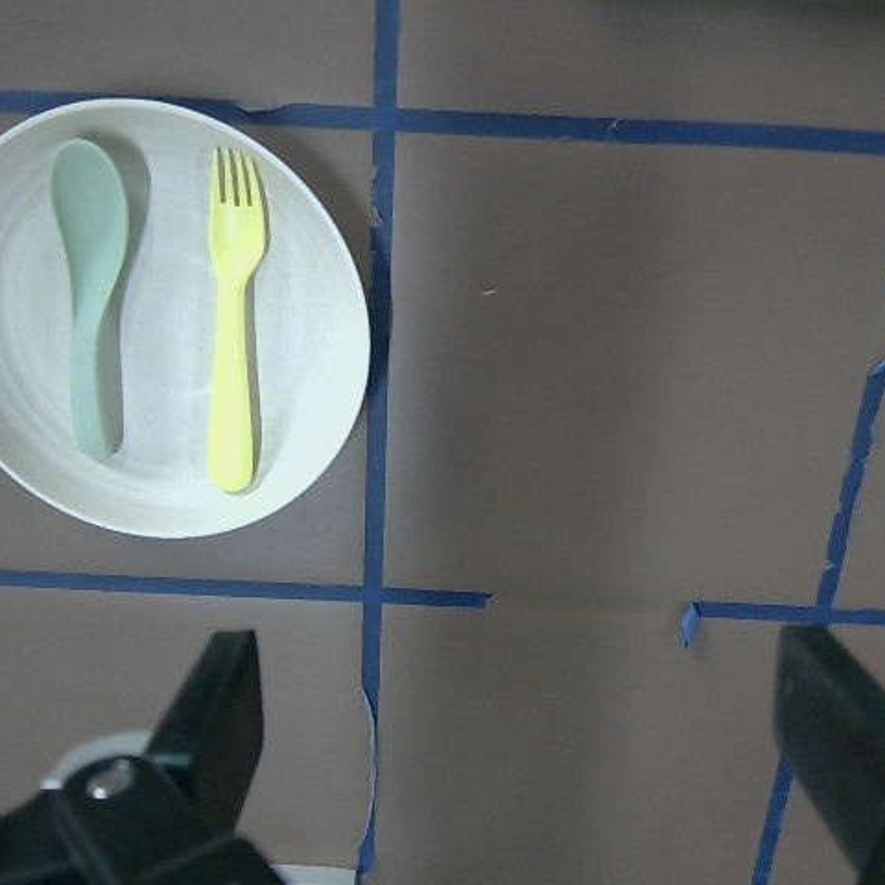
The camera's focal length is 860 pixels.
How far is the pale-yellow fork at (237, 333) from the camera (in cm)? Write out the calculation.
Physical size: about 15.8 cm
Endpoints: (236, 493), (239, 152)
Apparent size = sqrt((239 - 236)^2 + (493 - 152)^2) = 341 px
Distance from the camera = focal length * physical size / apparent size = 860 * 15.8 / 341 = 39.8 cm
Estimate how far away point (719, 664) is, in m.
0.470
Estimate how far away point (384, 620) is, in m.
0.463
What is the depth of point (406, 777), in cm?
49.9
